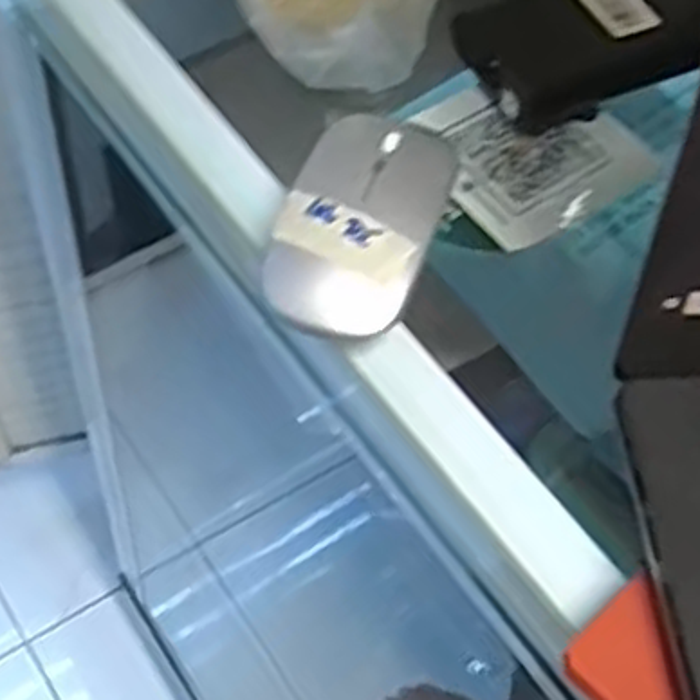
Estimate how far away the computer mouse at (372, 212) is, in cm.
43.4
